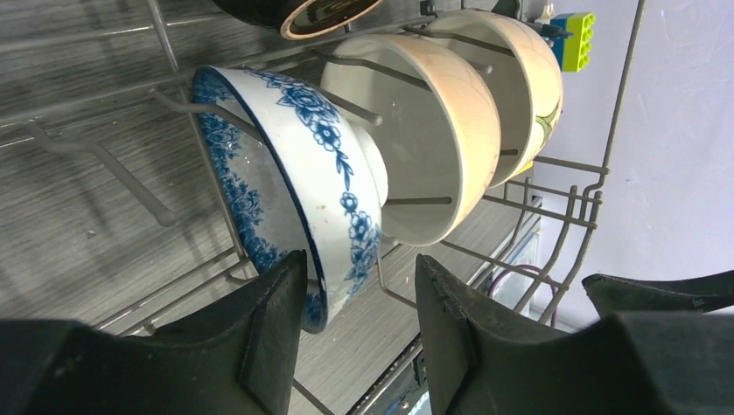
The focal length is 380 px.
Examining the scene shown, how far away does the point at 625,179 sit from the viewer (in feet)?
1.932

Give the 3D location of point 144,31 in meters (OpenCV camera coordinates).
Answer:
(-0.107, -0.085, 0.181)

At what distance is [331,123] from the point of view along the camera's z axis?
130 mm

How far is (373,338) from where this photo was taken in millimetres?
406

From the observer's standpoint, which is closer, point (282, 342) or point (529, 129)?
point (282, 342)

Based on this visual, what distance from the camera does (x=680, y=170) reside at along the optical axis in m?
0.533

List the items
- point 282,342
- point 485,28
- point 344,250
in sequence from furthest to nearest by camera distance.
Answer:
1. point 485,28
2. point 344,250
3. point 282,342

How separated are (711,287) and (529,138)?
197 millimetres

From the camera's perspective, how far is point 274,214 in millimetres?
211

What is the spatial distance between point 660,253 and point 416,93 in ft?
2.004

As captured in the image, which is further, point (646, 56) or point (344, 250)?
point (646, 56)

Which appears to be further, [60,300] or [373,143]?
[60,300]

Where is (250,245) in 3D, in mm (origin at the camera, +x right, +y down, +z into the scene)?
(-65, 21, 211)

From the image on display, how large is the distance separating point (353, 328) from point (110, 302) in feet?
0.730

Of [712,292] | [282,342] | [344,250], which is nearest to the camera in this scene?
[282,342]

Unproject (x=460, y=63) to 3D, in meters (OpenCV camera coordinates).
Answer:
(0.044, -0.067, 0.176)

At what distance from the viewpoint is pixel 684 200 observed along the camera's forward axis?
54.7cm

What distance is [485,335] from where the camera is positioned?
0.203ft

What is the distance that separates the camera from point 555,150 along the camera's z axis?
64.1cm

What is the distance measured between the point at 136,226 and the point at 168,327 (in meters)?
0.153

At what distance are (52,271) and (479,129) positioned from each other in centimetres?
21.2

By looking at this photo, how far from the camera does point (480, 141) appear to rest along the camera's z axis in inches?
6.62

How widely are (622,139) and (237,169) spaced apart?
1.911ft
